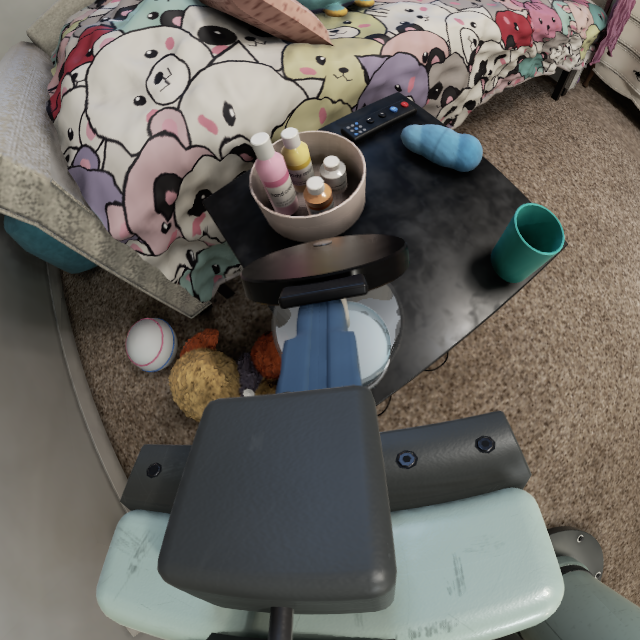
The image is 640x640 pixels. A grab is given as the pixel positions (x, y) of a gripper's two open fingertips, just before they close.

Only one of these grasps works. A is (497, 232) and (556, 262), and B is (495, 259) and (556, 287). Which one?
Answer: A

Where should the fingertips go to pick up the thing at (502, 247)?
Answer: [[504, 215], [554, 264]]

